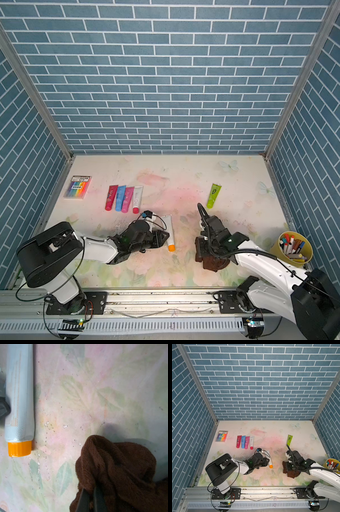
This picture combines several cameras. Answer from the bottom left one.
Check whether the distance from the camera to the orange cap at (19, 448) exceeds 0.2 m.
Nope
